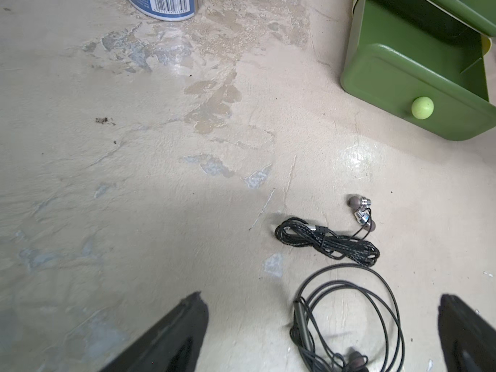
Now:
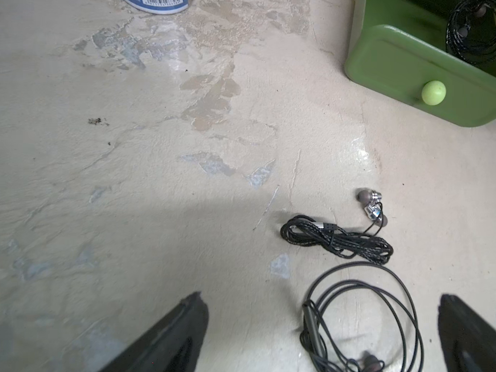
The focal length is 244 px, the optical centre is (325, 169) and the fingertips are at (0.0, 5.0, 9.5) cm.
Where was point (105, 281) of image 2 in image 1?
[107, 273]
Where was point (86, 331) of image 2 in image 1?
[87, 320]
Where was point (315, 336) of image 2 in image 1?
[304, 331]
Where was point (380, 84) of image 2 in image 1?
[373, 97]
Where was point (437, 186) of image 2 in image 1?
[423, 195]
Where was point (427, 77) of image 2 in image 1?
[416, 93]
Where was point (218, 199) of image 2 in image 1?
[217, 199]
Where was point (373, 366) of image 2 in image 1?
[357, 361]
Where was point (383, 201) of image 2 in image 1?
[372, 207]
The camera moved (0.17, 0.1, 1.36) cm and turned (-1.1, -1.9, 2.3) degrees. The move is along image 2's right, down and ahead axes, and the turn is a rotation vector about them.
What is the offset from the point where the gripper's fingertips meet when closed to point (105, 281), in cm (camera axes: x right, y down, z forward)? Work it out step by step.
In image 1: (107, 273)
Lens distortion: small
Without the rotation = (107, 273) rotated by (1.1, 1.9, -2.3) degrees = (127, 273)
Shift in x = 127 - 105 = 22 px
Pixels from centre = 127 - 325 = -198 px
Depth = (focal length · move right - pixels from centre · move ahead) / shift = (244 · 0.17 - (-198) · 1.36) / 22 = (41.48 - (-269.28)) / 22 = 310.76 / 22 = 14.1 cm
Right of the camera ≈ -12.8 cm
Down from the camera ≈ 6.1 cm
From the fingertips = (right, down, depth) - fingertips = (-12.8, 6.1, 14.1) - (0.0, 5.0, 9.5) = (-12.8, 1.1, 4.6) cm
Between the fingers? no
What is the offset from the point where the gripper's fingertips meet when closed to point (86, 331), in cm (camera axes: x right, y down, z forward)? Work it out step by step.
In image 1: (87, 320)
Lens distortion: small
Without the rotation = (87, 320) rotated by (1.1, 1.9, -2.3) degrees = (111, 318)
Shift in x = 111 - 86 = 25 px
Pixels from centre = 111 - 325 = -214 px
Depth = (focal length · move right - pixels from centre · move ahead) / shift = (244 · 0.17 - (-214) · 1.36) / 25 = (41.48 - (-291.04)) / 25 = 332.52 / 25 = 13.3 cm
Right of the camera ≈ -13.1 cm
Down from the camera ≈ 8.4 cm
From the fingertips = (right, down, depth) - fingertips = (-13.1, 8.4, 13.3) - (0.0, 5.0, 9.5) = (-13.1, 3.4, 3.8) cm
Between the fingers? no
